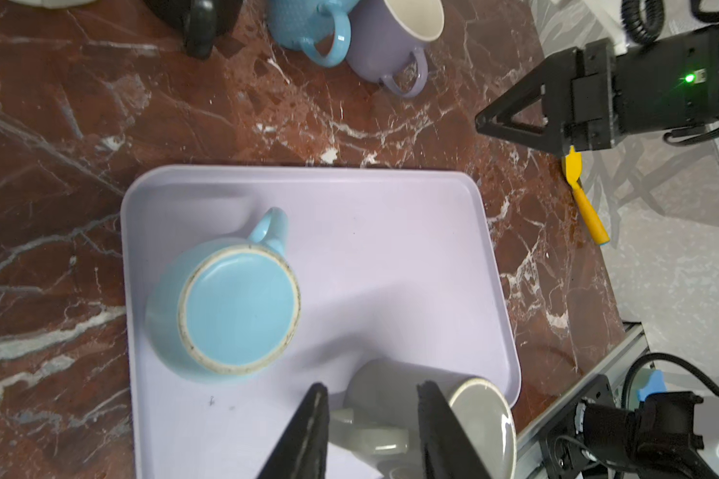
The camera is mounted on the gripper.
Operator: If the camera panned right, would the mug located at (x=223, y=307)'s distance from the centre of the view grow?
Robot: yes
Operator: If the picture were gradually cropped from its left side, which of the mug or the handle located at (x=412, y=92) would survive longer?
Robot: the handle
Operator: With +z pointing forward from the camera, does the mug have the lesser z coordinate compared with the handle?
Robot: yes
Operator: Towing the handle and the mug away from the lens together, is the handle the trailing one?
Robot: no
